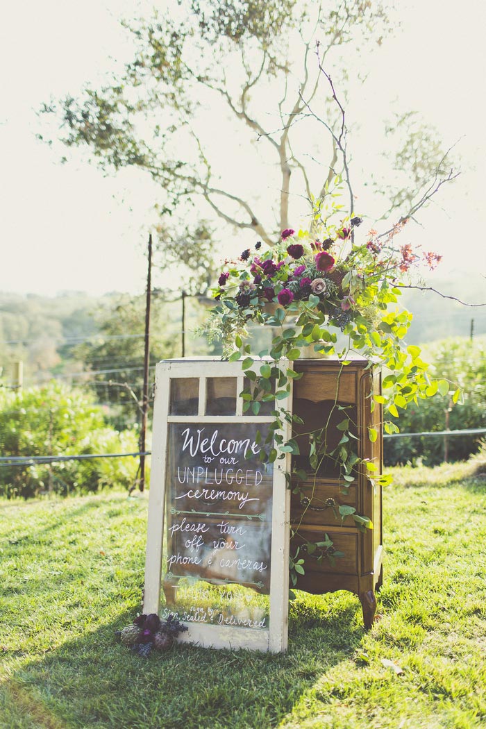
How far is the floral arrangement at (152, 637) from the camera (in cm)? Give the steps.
Edges: (133, 651), (175, 616)
Real size ~ 23.9 cm
Size in the image = sqrt((175 - 133)**2 + (651 - 616)**2) = 55 px
Focal length ~ 560 px
Distance from the camera = focal length * real size / size in the image = 560 * 23.9 / 55 = 243.3 cm
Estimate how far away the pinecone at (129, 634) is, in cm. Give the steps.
Edges: (129, 625), (129, 647)
Real size ~ 9.5 cm
Size in the image = 647 - 625 = 22 px
Distance from the camera = focal length * real size / size in the image = 560 * 9.5 / 22 = 241.8 cm
